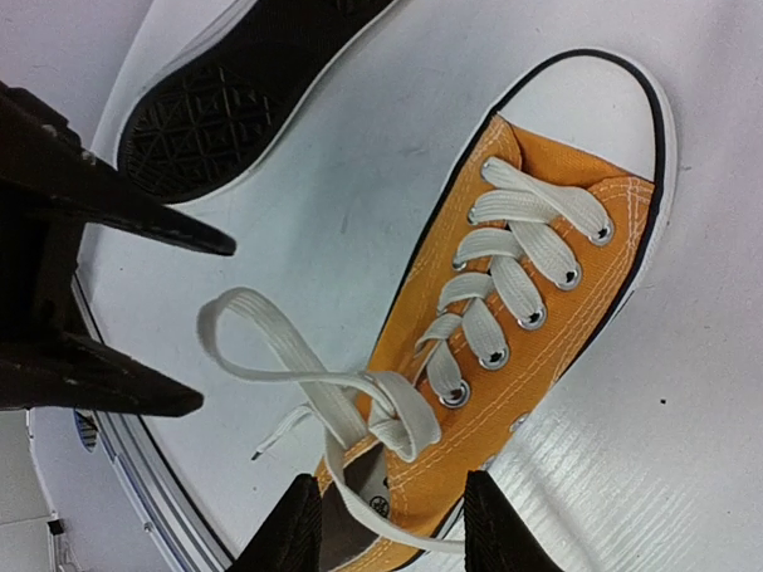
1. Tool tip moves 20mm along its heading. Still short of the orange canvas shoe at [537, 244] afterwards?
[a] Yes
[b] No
[a] Yes
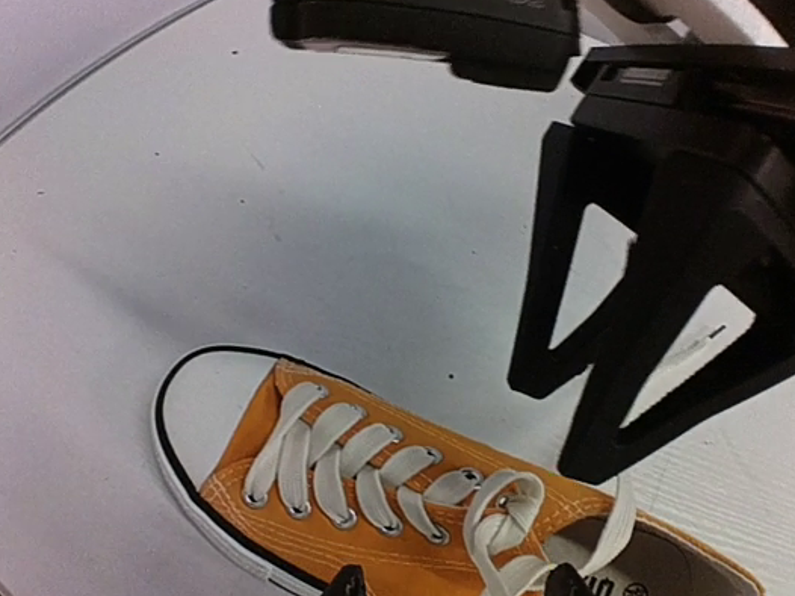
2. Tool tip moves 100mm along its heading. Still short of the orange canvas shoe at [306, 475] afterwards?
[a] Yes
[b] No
[b] No
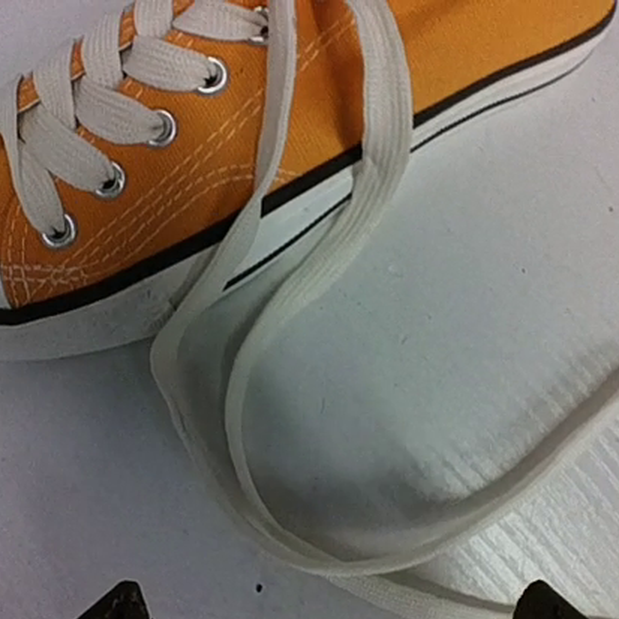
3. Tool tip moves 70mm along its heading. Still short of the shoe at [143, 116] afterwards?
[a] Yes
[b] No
[b] No
